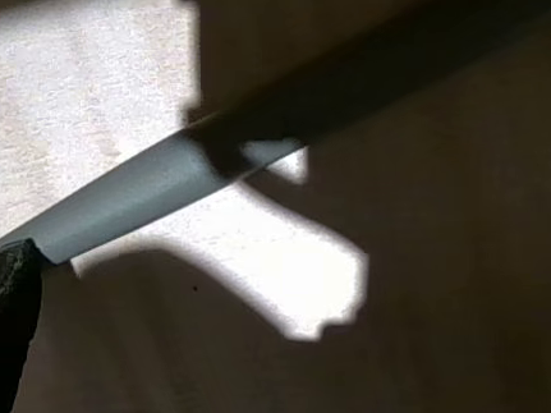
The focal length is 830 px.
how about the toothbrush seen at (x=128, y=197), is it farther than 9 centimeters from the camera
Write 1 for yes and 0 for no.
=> 1
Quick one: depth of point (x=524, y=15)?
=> 12.0 centimeters.
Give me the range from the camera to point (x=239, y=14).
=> 12.7 centimeters.
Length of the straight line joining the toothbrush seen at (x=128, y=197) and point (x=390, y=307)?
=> 4.5 centimeters.
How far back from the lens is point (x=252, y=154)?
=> 12.7 centimeters.
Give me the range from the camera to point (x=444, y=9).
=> 12.2 centimeters.
